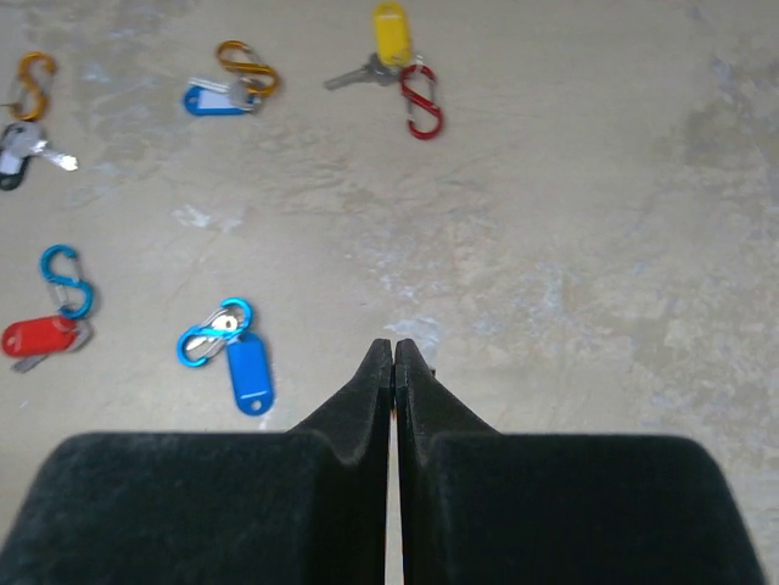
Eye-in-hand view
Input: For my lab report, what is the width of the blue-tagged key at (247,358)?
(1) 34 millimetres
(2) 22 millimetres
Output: 2
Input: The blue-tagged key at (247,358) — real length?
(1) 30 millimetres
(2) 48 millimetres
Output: 2
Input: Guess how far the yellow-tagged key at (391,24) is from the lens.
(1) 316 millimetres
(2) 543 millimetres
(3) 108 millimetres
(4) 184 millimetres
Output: 1
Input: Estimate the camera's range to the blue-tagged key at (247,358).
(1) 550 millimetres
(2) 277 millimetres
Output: 2
